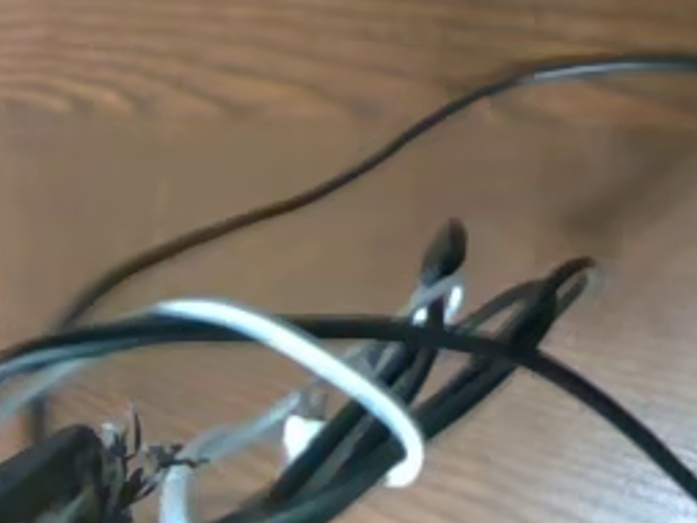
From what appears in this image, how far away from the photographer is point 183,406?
487mm

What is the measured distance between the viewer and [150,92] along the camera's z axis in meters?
0.526

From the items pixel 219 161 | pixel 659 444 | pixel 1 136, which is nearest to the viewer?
pixel 659 444

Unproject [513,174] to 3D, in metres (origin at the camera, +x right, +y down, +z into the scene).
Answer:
(0.068, -0.035, 0.362)

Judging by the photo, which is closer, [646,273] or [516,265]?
[646,273]

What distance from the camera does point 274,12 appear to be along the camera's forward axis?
465 mm

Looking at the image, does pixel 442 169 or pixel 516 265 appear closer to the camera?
pixel 516 265

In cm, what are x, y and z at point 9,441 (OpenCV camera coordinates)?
(-19.6, 10.5, 59.0)

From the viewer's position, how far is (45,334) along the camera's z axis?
57.5cm

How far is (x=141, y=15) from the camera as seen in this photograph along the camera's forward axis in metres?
0.538

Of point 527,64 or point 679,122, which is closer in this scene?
point 679,122

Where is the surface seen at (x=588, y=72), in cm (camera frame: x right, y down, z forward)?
(9.5, -7.5, 34.2)

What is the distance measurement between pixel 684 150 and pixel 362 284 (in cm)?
16.2

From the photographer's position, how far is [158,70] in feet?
1.719

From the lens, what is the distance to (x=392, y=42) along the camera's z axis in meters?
0.410

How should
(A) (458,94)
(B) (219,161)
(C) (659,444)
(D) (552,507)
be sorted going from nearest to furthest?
(C) (659,444)
(D) (552,507)
(A) (458,94)
(B) (219,161)

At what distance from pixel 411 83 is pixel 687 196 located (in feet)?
0.467

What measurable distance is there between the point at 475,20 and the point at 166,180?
0.681 feet

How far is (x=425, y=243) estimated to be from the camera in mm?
391

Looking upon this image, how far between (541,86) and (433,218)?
7.4 cm

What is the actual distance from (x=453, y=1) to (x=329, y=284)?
142 mm

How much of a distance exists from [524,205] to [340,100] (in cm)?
11.7

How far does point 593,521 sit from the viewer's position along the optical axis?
33.1cm
